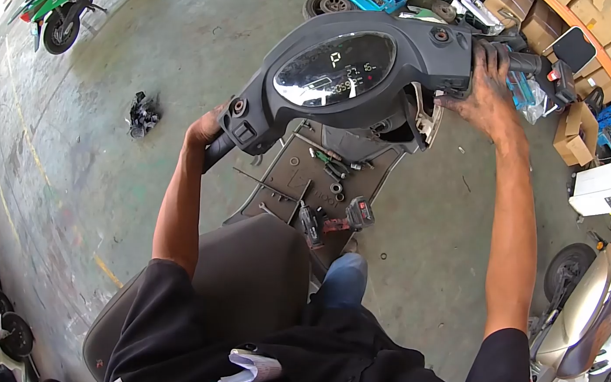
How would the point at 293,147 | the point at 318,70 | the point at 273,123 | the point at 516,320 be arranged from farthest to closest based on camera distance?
the point at 293,147, the point at 273,123, the point at 318,70, the point at 516,320

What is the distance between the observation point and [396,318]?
1404mm

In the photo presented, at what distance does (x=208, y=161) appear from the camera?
50.0cm

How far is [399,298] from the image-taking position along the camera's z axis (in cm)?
141.6

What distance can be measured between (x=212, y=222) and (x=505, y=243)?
1513mm

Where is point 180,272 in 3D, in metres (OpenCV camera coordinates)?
(-0.193, 0.123, 0.366)

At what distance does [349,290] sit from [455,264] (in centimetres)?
109.1

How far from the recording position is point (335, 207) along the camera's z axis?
1.022 meters

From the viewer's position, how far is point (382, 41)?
0.341 m

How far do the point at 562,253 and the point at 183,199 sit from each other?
250.2cm

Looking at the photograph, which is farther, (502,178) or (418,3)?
(418,3)

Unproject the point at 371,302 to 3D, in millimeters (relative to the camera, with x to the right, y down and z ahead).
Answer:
(360, 638, 1412)

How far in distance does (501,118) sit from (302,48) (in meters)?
0.309

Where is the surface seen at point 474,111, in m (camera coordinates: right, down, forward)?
(0.238, -0.114, 0.318)

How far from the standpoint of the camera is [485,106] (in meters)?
0.299

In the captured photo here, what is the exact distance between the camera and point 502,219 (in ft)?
0.979

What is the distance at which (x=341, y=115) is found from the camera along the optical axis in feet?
1.429

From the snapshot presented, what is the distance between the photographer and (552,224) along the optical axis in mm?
1539

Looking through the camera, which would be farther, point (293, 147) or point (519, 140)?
point (293, 147)

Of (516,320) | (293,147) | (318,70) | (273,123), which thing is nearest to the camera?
(516,320)

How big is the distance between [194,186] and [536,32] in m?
3.004

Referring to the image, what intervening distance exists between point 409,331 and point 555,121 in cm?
229.0
